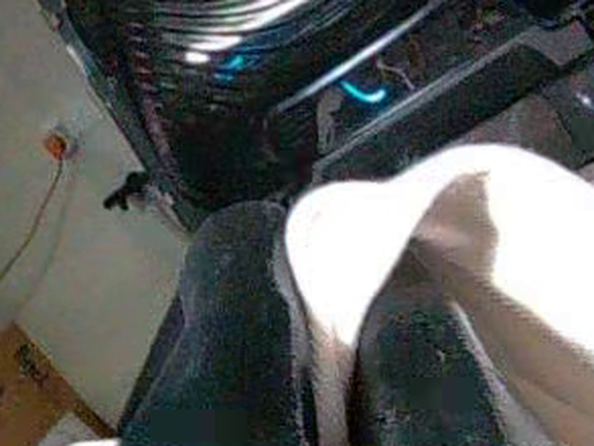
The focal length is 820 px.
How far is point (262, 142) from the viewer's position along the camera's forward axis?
770 millimetres

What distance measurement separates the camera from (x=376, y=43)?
70.7 centimetres

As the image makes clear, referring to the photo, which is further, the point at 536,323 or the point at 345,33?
the point at 345,33

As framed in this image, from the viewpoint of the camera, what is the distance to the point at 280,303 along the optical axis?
0.229 feet

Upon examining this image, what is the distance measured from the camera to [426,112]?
2.361ft

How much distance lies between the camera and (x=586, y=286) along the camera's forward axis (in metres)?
0.08

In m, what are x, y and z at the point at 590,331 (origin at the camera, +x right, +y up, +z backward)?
(0.029, -0.011, -0.084)

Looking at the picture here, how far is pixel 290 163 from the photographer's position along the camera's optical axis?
2.548ft

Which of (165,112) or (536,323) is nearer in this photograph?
(536,323)

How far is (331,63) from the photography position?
28.48 inches

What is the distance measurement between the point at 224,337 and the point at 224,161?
725 mm

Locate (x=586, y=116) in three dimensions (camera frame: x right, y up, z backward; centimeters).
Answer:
(23.3, 8.7, -67.6)

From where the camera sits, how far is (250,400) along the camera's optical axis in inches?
2.42

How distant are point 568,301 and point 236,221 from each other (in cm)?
3.4

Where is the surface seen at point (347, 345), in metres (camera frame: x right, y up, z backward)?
(0.004, -0.011, -0.073)

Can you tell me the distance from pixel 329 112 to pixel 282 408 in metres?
0.69

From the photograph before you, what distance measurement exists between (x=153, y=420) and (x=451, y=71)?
668 mm

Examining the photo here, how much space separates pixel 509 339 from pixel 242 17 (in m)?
0.67

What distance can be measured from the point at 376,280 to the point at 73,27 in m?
0.78

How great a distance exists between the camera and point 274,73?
736mm

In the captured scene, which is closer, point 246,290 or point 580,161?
point 246,290
